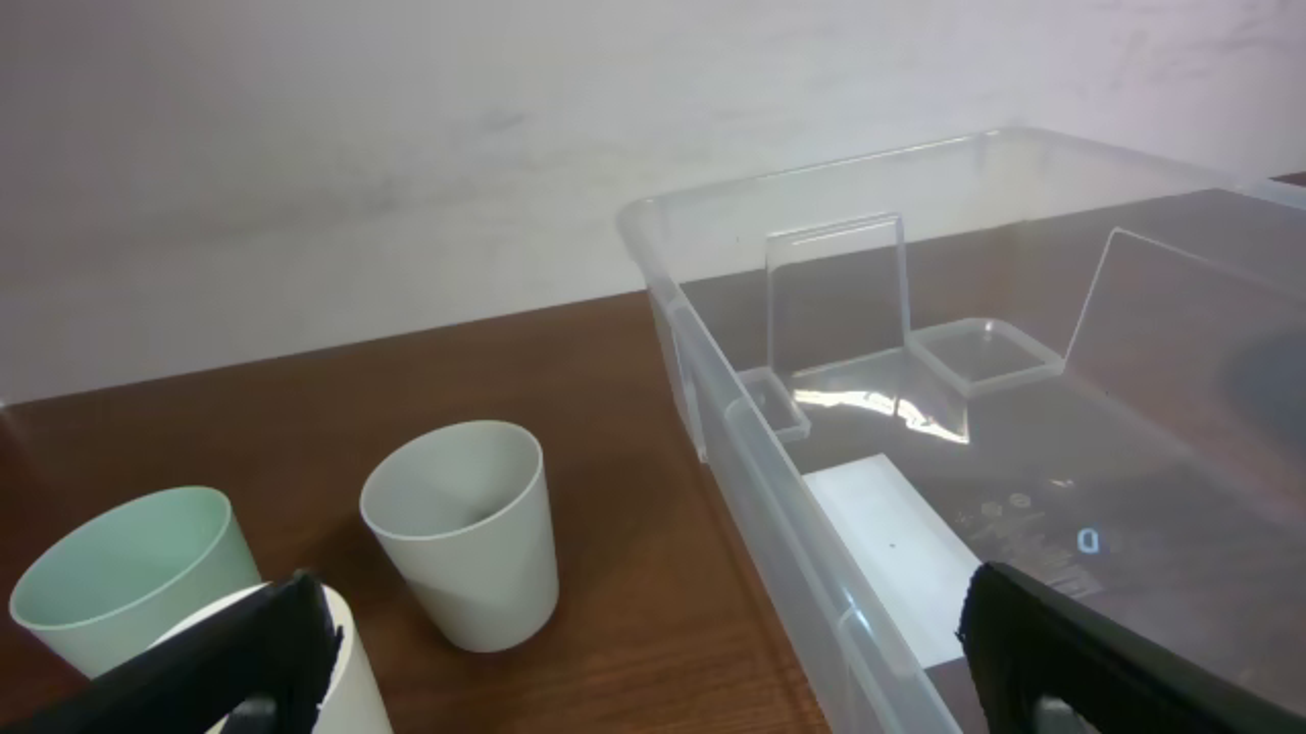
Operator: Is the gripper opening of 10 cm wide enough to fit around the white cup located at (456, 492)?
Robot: Yes
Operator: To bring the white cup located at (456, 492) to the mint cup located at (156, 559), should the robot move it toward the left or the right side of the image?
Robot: Left
